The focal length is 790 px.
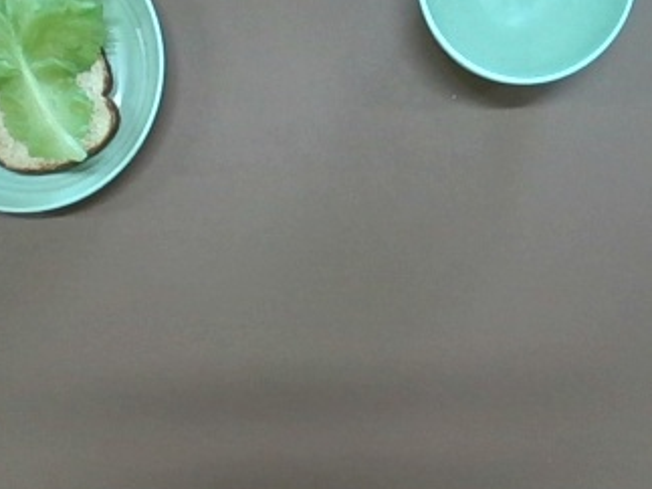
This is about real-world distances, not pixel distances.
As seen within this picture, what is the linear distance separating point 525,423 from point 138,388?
278mm

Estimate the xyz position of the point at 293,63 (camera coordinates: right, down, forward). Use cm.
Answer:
(-2.3, -12.4, 54.9)

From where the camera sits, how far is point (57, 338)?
556 millimetres

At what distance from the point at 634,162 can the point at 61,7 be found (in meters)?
0.40

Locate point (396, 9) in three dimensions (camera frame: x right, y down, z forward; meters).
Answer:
(0.048, -0.160, 0.547)

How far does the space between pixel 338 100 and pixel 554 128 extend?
15.0 centimetres

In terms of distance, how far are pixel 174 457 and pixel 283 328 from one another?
0.12 m

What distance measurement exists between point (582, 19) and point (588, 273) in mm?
169

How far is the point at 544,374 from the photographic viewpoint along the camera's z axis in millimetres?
550

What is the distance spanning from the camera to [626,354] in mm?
549

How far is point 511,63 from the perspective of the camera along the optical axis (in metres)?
0.53

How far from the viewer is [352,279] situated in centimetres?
55.1

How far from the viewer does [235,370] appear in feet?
1.82

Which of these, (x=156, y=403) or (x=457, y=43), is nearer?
(x=457, y=43)

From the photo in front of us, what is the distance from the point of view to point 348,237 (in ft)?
1.81

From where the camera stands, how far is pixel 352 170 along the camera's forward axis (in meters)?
0.55

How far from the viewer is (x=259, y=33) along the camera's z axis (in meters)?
0.55

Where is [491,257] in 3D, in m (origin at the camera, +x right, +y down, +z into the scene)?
(0.115, 0.010, 0.549)

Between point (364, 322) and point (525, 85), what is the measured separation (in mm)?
197
